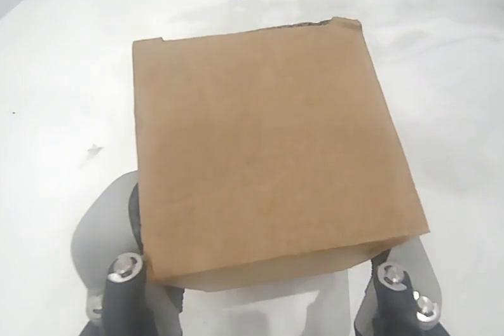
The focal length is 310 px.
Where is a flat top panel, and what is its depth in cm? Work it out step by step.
Location: (264, 147)
Edges: (139, 170), (399, 140)
Span in pixels = sqrt((399 - 139)^2 + (170 - 140)^2) = 262 px
Actual span: about 7.8 cm
Depth = focal length * actual span / span in pixels = 310 * 7.8 / 262 = 9.2 cm
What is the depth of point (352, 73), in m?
0.099
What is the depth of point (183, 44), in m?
0.102
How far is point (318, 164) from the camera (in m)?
0.088
